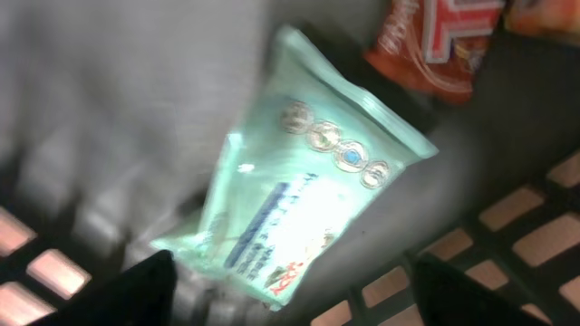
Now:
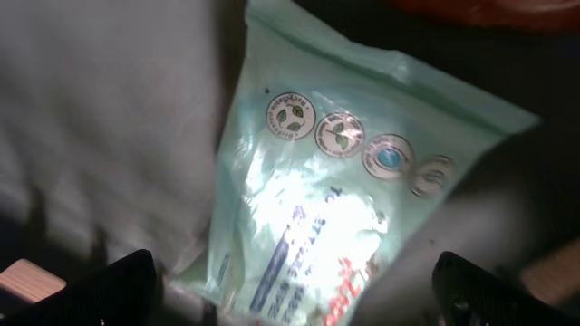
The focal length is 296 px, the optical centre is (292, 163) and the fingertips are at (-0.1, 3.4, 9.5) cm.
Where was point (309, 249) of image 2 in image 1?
[281, 217]
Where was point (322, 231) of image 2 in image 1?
[295, 204]
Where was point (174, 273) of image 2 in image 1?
[141, 243]
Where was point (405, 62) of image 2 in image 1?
[371, 99]
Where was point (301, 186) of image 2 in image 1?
[287, 168]
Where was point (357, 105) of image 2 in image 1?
[339, 119]
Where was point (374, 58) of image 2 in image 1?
[354, 92]
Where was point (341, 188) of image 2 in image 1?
[315, 174]
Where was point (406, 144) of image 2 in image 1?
[364, 150]
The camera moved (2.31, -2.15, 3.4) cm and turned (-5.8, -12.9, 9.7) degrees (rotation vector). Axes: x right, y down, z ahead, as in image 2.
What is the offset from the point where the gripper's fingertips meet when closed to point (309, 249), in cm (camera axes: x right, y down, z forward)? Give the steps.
Match in image 1: (281, 217)
Lens distortion: small
Without the rotation = (281, 217) rotated by (5.8, 12.9, -9.7) degrees = (355, 183)
Disparity in y = 183 - 249 = -66 px
Pixels from centre = 183 - 163 = 20 px
Depth = (focal length * move down - pixels from centre * move ahead) / disparity = (296 * (-2.15) - 20 * 3.4) / (-66) = (-636.4 - 68) / (-66) = -704.4 / (-66) = 10.7 cm
Right of the camera = (x - centre x) * depth / focal length = (309 - 292) * 10.7 / 296 = 0.6 cm
Down from the camera = (y - centre y) * depth / focal length = (249 - 163) * 10.7 / 296 = 3.1 cm
Offset = (right, down, depth) - fingertips = (0.6, 3.1, 10.7) - (-0.1, 3.4, 9.5) = (0.7, -0.3, 1.2) cm
Between the fingers? maybe
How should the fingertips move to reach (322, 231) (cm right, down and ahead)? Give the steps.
Match in image 1: (295, 204)
Lens distortion: small
Without the rotation = (295, 204) rotated by (5.8, 12.9, -9.7) degrees = (367, 168)
Disparity in y = 168 - 231 = -63 px
Pixels from centre = 168 - 163 = 5 px
Depth = (focal length * move down - pixels from centre * move ahead) / disparity = (296 * (-2.15) - 5 * 3.4) / (-63) = (-636.4 - 17) / (-63) = -653.4 / (-63) = 10.4 cm
Right of the camera = (x - centre x) * depth / focal length = (322 - 292) * 10.4 / 296 = 1.1 cm
Down from the camera = (y - centre y) * depth / focal length = (231 - 163) * 10.4 / 296 = 2.4 cm
Offset = (right, down, depth) - fingertips = (1.1, 2.4, 10.4) - (-0.1, 3.4, 9.5) = (1.2, -1.0, 0.9) cm
Between the fingers? maybe
